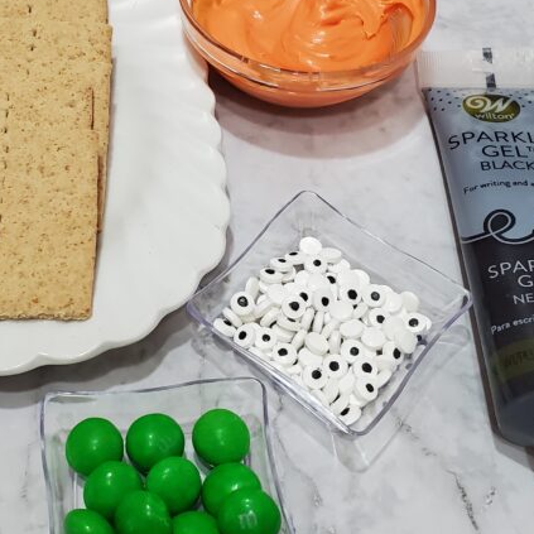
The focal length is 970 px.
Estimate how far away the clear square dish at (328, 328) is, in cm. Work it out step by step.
Edge pixels: (249, 245), (412, 375)
Actual span ≈ 6.3 cm
Span in the image = √((412 - 249)² + (375 - 245)²) = 208 px
Depth = focal length · actual span / span in the image = 970 · 6.3 / 208 = 29.4 cm
